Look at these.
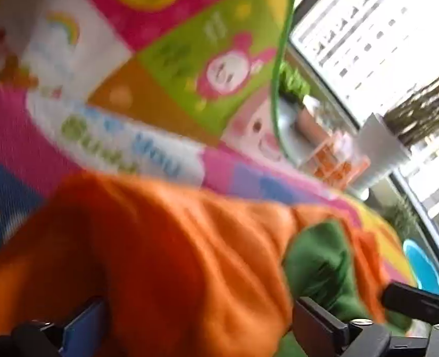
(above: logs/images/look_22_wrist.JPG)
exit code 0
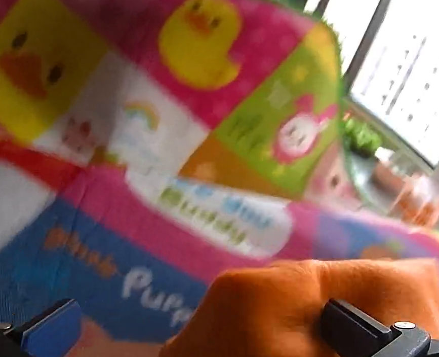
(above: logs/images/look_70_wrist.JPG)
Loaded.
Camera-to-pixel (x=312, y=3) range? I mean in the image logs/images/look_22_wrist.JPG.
Somewhere near 2.615 m.
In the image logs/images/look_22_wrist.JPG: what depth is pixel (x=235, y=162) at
I'd estimate 0.353 m.
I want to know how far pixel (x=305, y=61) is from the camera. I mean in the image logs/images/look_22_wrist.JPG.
Maybe 2.557 m.
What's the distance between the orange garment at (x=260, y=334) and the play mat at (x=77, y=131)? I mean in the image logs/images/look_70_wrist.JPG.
Estimated: 0.456 m.
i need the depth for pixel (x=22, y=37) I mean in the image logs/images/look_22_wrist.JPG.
0.393 m, roughly.
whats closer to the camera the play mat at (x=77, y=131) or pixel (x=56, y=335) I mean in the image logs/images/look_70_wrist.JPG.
The closer one is pixel (x=56, y=335).
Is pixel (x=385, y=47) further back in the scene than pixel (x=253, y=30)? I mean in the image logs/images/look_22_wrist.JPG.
Yes
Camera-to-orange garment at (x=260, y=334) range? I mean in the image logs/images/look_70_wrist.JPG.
The camera is 0.116 m from the orange garment at (x=260, y=334).
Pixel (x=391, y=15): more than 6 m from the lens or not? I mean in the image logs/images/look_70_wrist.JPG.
No
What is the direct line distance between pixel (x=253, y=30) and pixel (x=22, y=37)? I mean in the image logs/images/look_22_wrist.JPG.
Estimated: 0.314 m.
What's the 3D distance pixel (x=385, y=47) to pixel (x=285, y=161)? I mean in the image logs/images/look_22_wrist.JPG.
That's roughly 2.048 m.
